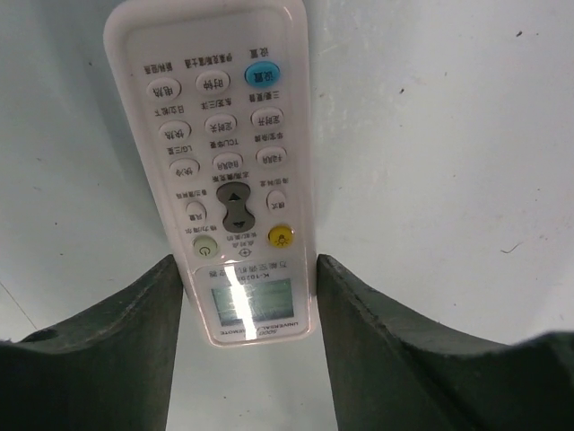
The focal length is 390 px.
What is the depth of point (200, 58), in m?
0.09
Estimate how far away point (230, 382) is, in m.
0.22
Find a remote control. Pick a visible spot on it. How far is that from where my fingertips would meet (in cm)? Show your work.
Where the fingertips would meet: pixel (250, 261), depth ~ 14.9 cm
Remote control: pixel (210, 56), depth ~ 9.2 cm
Ahead = object depth - fingertip depth = 9.2 - 14.9 = -5.7 cm
Right of the fingertips ~ -0.9 cm
Down from the fingertips ~ -5.6 cm
Distance = sqrt(ahead**2 + right**2 + down**2) = sqrt((-5.7)**2 + (-0.9)**2 + (-5.6)**2) = 8.0 cm
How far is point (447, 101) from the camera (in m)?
0.13
